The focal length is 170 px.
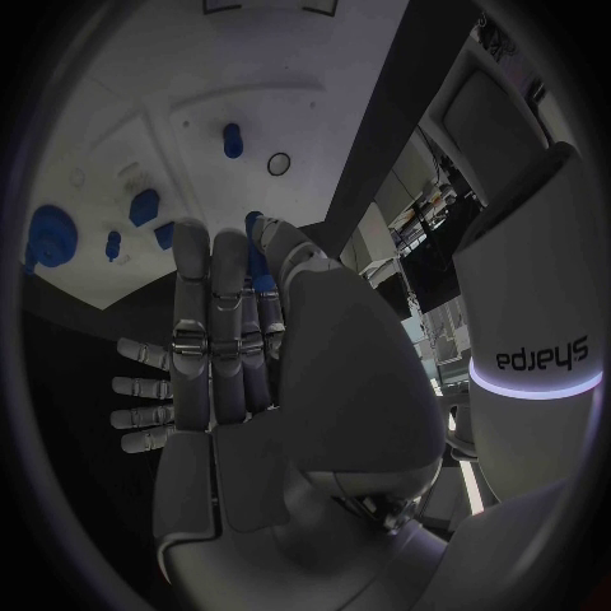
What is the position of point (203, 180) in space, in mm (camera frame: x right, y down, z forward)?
(-83, -85, 118)

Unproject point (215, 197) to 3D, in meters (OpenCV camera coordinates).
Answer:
(-0.081, -0.081, 0.140)

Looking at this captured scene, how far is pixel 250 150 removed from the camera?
0.114m

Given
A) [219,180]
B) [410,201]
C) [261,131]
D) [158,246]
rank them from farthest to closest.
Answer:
[410,201] > [158,246] > [219,180] > [261,131]

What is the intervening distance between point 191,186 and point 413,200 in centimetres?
103.5

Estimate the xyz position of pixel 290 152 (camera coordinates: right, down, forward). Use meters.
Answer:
(-0.009, -0.109, 0.130)

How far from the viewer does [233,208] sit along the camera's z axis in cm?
16.1

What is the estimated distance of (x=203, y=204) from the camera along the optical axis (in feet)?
0.454

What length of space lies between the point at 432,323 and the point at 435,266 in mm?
2115

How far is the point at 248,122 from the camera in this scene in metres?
0.094

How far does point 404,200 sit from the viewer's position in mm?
816

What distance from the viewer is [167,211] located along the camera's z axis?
0.398 ft

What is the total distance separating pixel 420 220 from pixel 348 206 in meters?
0.867

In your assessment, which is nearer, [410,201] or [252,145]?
[252,145]

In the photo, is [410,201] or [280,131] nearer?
[280,131]

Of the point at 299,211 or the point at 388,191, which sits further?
the point at 388,191

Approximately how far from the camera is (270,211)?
0.189 metres

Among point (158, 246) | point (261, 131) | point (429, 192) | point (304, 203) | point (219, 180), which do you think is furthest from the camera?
point (429, 192)

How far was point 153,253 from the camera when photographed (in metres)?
0.152

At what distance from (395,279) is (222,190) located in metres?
1.557

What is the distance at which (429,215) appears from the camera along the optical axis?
85.8cm

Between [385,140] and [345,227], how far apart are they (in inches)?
6.06

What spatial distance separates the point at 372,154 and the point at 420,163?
83.6cm
